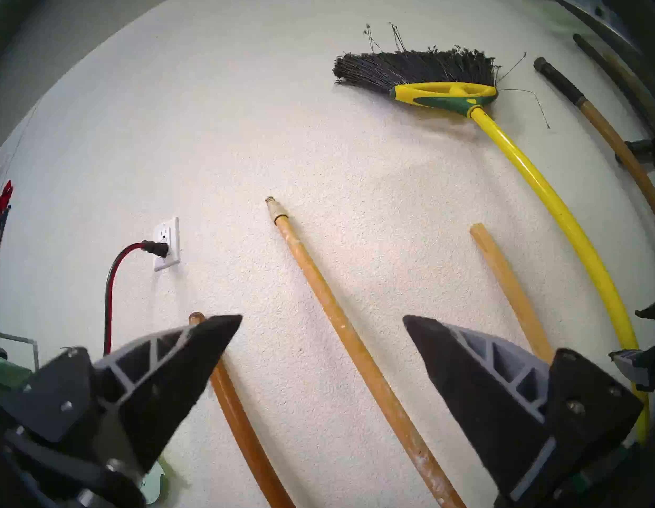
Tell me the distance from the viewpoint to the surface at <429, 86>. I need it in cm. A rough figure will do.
roughly 47 cm
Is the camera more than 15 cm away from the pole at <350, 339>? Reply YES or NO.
YES
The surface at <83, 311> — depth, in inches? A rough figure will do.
roughly 21 in
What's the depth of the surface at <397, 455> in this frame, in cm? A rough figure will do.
roughly 35 cm
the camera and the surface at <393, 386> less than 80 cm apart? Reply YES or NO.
YES
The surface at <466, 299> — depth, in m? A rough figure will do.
roughly 0.41 m
